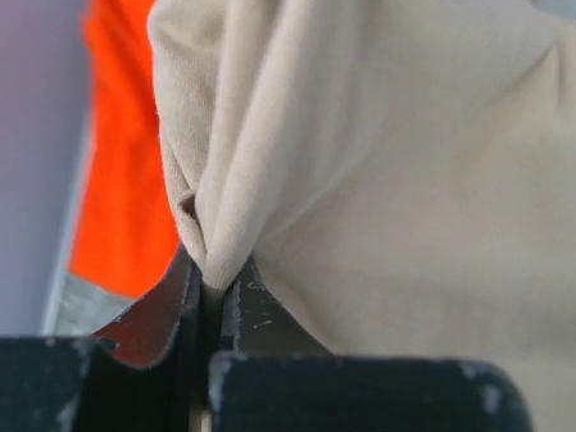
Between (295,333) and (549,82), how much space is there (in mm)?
169

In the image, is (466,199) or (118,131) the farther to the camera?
(118,131)

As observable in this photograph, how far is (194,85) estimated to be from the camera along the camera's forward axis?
131 mm

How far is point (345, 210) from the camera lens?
0.17 metres

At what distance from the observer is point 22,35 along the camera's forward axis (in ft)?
1.05

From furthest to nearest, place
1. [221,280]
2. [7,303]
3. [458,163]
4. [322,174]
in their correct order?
[7,303] → [458,163] → [322,174] → [221,280]

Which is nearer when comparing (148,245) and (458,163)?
(458,163)

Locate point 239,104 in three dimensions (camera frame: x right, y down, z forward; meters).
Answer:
(-0.012, -0.027, 0.120)

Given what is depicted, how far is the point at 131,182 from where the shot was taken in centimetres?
29.6

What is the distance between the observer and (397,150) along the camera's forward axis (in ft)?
0.58

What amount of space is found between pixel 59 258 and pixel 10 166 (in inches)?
3.04

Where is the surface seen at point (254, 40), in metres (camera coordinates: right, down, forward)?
(-0.008, -0.043, 0.121)

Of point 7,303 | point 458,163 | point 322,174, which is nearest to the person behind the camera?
point 322,174

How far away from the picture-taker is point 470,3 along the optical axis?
17.2 centimetres

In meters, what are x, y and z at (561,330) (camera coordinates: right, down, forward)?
(0.104, 0.043, 0.203)

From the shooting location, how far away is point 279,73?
11.5 centimetres

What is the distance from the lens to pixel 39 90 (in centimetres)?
34.4

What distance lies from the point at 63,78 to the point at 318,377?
38.4cm

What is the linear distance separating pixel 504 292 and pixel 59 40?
0.33 metres

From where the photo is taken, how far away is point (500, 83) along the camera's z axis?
0.19m

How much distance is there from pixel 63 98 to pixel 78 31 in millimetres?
52

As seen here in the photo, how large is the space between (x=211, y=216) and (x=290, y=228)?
44 mm

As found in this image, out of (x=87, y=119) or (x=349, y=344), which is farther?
(x=87, y=119)
